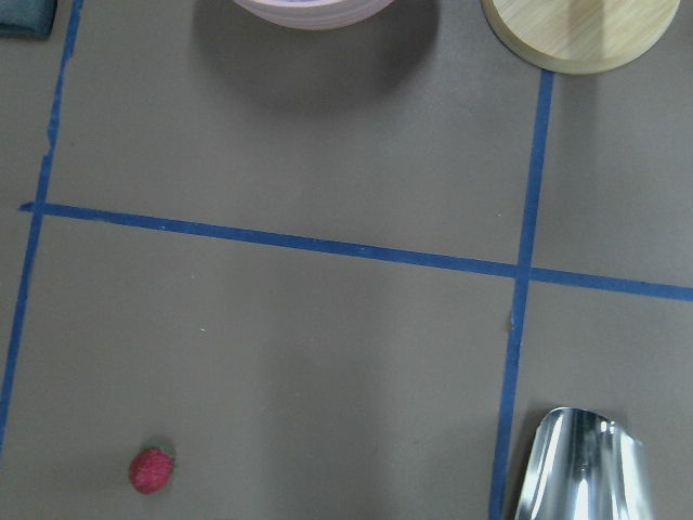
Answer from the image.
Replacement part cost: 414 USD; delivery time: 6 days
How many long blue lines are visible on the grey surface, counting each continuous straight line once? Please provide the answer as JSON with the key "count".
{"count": 3}
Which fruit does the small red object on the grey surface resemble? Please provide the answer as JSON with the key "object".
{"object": "strawberry"}
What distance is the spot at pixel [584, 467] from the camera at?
roughly 35 cm
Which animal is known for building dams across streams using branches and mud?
The beaver
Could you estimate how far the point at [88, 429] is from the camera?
roughly 40 cm
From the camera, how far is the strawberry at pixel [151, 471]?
roughly 37 cm
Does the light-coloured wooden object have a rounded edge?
Yes, it does.
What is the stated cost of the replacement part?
414 USD
